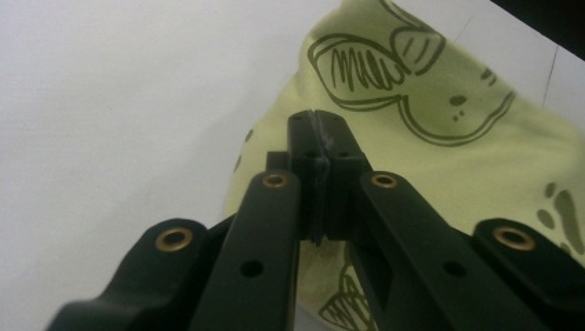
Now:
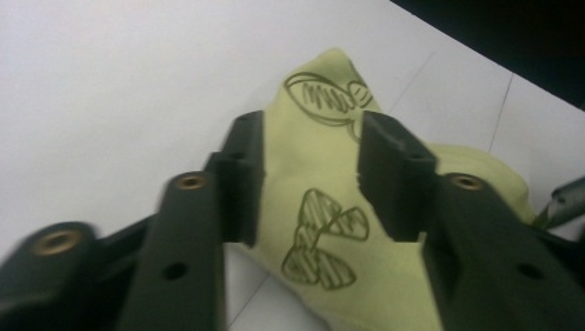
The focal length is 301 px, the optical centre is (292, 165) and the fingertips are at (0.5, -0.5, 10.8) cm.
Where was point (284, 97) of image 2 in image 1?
[314, 78]
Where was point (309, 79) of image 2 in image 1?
[338, 41]
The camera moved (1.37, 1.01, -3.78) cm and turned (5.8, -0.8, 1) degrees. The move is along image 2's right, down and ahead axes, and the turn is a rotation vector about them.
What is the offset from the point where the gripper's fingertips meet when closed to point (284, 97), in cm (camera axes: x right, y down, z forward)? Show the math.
In image 1: (314, 78)
Lens distortion: small
Corrected for the turn = (314, 78) rotated by (-5.8, 0.8, -1) degrees = (316, 110)
Parallax in x = 316 - 284 = 32 px
Pixels from centre = 316 - 292 = 24 px
Depth = (focal length * move right - pixels from centre * move ahead) / parallax = (301 * 1.37 - 24 * (-3.78)) / 32 = (412.37 - (-90.72)) / 32 = 503.09 / 32 = 15.7 cm
Right of the camera = (x - centre x) * depth / focal length = (284 - 292) * 15.7 / 301 = -0.4 cm
Down from the camera = (y - centre y) * depth / focal length = (97 - 165) * 15.7 / 301 = -3.5 cm
Offset = (right, down, depth) - fingertips = (-0.4, -3.5, 15.7) - (0.5, -0.5, 10.8) = (-0.9, -3.0, 4.9) cm
Between the fingers? no
